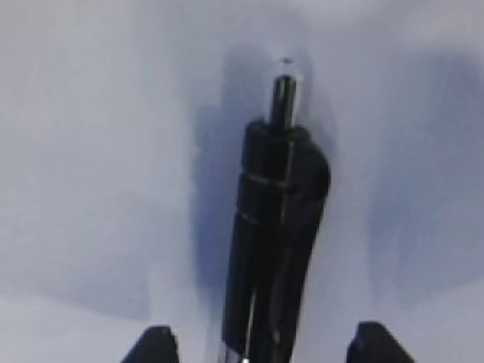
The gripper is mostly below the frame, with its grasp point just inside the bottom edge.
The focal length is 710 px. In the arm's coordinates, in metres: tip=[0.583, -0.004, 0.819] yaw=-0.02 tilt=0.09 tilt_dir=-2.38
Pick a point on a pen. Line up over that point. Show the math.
Pen: at (259, 356)
Where the gripper would land: (259, 310)
Error right in the image ~ -0.001 m
Error up in the image ~ -0.010 m
Image right, in the arm's axes = (cos(yaw), sin(yaw)) = (cos(-0.02), sin(-0.02)) = (1.000, -0.020)
Image up, in the arm's axes = (-sin(yaw), cos(yaw)) = (0.020, 1.000)
Move = error right * image right + error up * image up = -0.001 * (1.000, -0.020) + (-0.010) * (0.020, 1.000) = (-0.001, -0.010) m
Goal = tip + move = (0.583, -0.004) + (-0.001, -0.010) = (0.582, -0.014) m
Distance to move = sqrt((-0.001)**2 + (-0.010)**2) = 0.010 m
Already lined up (within 0.02 m)? 0.010 < 0.02, so yes
